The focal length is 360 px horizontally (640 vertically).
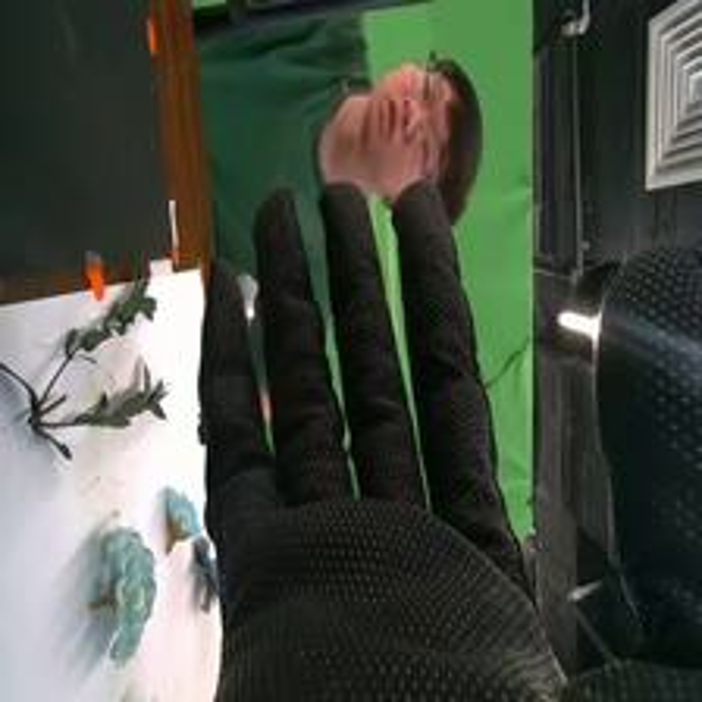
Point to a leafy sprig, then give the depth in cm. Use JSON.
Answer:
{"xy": [117, 412], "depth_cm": 23.9}

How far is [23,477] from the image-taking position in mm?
170

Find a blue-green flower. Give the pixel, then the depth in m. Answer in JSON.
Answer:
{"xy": [126, 587], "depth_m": 0.203}

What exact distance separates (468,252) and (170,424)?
4.576 ft

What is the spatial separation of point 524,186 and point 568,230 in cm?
160.0

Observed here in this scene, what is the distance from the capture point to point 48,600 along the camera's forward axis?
17.9 centimetres

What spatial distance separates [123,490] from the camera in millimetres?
246

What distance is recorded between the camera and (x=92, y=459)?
0.712 ft

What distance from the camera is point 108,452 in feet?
0.764

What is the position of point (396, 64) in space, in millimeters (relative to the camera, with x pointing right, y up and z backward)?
(164, 625, -1377)

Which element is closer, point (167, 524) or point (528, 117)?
point (167, 524)

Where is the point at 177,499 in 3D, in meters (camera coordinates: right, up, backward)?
(-0.151, -0.073, -0.301)

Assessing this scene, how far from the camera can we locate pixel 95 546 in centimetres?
21.4

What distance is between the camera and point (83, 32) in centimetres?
23.5

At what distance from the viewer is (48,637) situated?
7.01 inches

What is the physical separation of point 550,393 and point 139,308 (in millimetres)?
3548

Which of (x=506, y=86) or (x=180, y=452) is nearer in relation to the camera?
(x=180, y=452)

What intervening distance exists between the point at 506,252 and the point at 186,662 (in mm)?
1529
